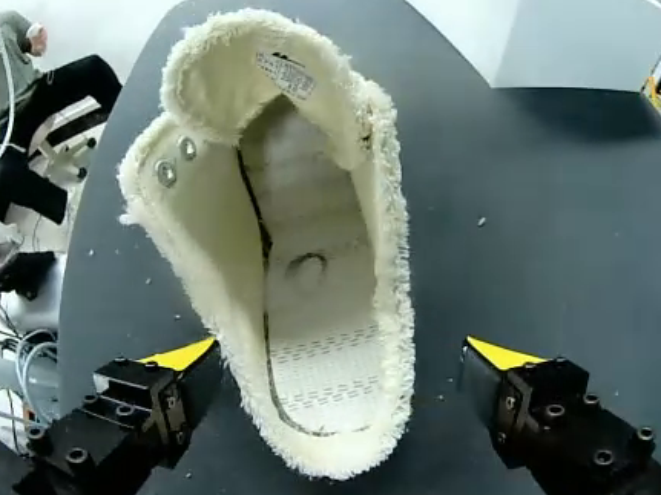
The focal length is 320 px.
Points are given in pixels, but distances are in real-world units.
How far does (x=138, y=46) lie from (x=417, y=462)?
1806 mm

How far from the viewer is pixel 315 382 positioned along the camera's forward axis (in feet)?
0.48

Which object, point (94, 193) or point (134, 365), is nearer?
point (134, 365)

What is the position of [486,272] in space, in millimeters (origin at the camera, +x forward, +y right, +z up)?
(174, 91, -15)

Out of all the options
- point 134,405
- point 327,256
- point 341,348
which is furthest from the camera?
point 327,256

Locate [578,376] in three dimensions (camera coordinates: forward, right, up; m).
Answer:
(0.063, 0.066, -0.036)

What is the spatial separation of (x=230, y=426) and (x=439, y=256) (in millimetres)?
151

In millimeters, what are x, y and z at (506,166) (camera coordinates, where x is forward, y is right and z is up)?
(204, 127, 58)

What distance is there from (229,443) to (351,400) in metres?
0.07

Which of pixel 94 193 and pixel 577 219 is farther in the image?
pixel 94 193

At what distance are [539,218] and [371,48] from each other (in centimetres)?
22.2

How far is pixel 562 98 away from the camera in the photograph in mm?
236

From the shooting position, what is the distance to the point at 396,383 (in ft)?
0.36

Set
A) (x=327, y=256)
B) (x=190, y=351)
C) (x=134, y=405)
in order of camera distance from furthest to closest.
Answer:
(x=327, y=256) → (x=190, y=351) → (x=134, y=405)

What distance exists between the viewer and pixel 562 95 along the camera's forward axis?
23.8cm

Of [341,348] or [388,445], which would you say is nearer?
[388,445]

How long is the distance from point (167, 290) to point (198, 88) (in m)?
0.13

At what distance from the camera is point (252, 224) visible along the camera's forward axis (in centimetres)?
17.3

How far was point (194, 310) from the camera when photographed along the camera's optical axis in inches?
6.91

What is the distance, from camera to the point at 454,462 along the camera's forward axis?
131 millimetres

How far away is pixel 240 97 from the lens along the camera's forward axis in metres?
0.13

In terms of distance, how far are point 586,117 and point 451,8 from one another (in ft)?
0.58

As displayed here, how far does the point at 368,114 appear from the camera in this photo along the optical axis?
0.10 metres
